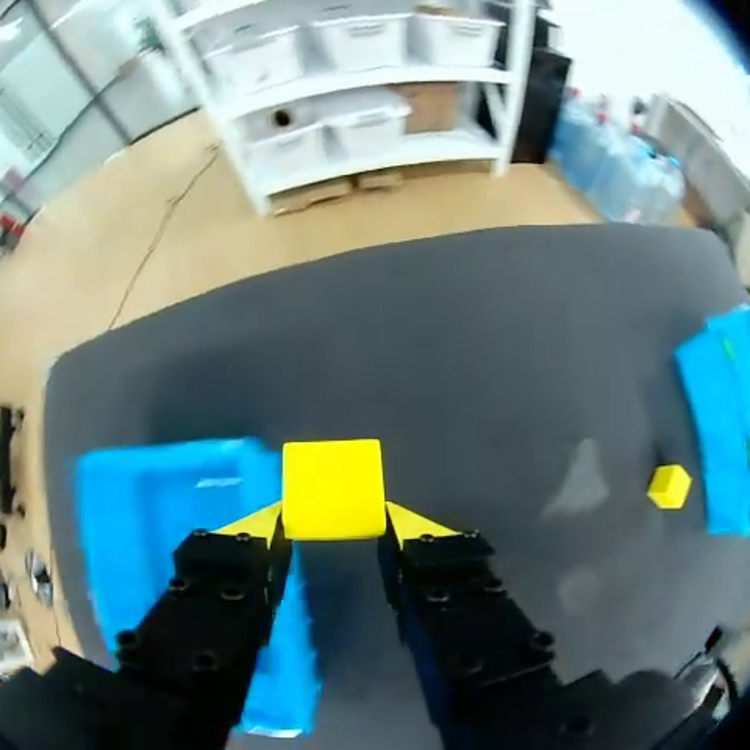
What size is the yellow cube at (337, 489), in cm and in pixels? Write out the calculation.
True span ≈ 3.2 cm
Edges: (284, 492), (384, 488)
Apparent span = √((384 − 284)² + (492 − 488)²) = 100 px
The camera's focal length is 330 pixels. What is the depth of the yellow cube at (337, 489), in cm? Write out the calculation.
Distance from the camera = focal length × true span / apparent span = 330 × 3.2 / 100 = 10.6 cm
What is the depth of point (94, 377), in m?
0.312
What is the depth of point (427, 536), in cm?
8.6
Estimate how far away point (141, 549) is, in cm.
24.1
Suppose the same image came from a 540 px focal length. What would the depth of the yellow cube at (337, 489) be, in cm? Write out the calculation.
Distance from the camera = focal length × true span / apparent span = 540 × 3.2 / 100 = 17.3 cm
